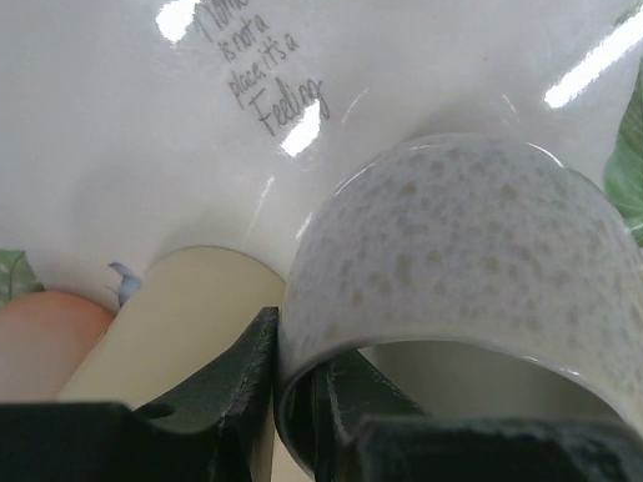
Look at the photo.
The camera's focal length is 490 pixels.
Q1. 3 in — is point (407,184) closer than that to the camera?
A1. no

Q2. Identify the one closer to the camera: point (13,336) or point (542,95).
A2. point (542,95)

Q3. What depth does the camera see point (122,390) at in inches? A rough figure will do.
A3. ~6 in

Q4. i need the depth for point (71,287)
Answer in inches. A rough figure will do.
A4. ~10 in

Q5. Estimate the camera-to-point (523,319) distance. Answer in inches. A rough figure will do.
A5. ~3 in

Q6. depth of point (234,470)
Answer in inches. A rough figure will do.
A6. ~3 in

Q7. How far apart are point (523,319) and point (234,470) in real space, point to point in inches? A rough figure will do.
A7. ~2 in

